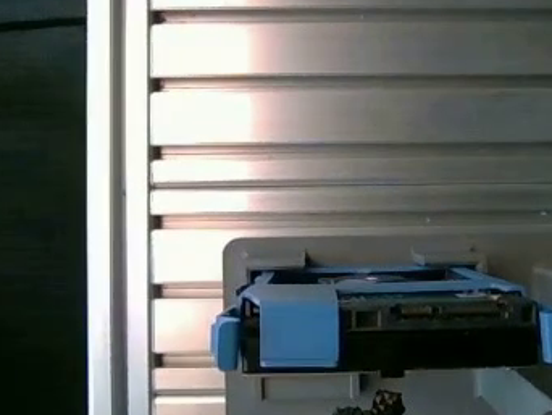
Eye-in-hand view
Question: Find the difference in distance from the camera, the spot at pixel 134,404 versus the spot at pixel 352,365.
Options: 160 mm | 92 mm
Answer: 160 mm

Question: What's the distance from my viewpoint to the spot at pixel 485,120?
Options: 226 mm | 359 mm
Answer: 359 mm

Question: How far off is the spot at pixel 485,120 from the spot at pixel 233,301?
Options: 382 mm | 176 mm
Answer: 176 mm

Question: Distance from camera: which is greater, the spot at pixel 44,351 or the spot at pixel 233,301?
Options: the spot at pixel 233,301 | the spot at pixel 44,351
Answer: the spot at pixel 44,351

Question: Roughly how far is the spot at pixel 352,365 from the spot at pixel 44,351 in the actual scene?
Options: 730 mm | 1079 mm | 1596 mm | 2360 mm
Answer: 1079 mm

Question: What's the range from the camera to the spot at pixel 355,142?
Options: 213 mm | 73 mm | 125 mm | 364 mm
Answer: 364 mm

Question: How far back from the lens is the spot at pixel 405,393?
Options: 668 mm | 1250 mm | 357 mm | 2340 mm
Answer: 357 mm

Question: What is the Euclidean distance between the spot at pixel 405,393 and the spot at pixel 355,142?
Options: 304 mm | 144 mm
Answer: 144 mm

